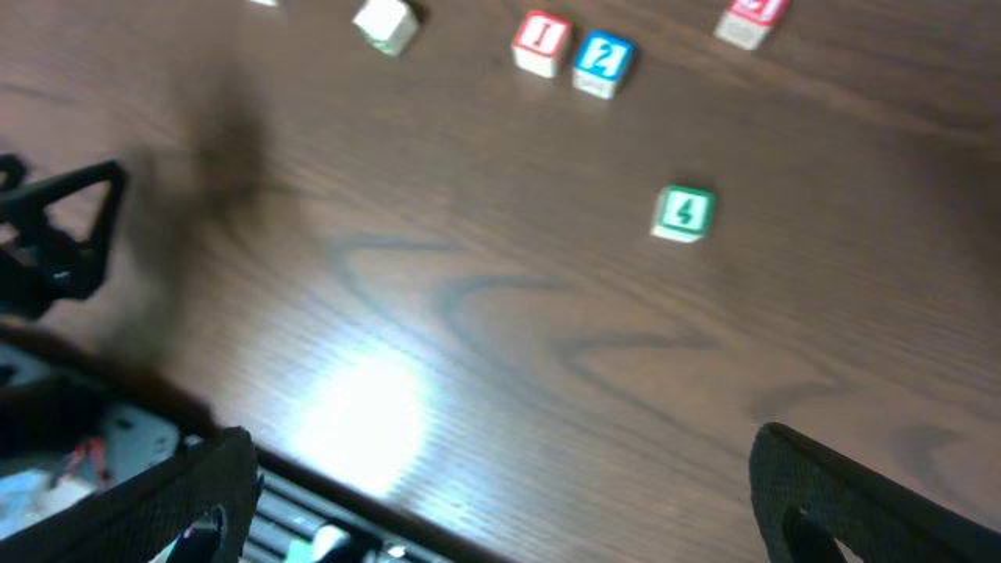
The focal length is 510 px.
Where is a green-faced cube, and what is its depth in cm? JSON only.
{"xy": [682, 218], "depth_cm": 33.3}
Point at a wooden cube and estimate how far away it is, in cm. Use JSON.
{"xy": [391, 30], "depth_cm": 37.2}
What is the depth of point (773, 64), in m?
0.362
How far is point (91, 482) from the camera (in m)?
0.379
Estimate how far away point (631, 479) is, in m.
0.354
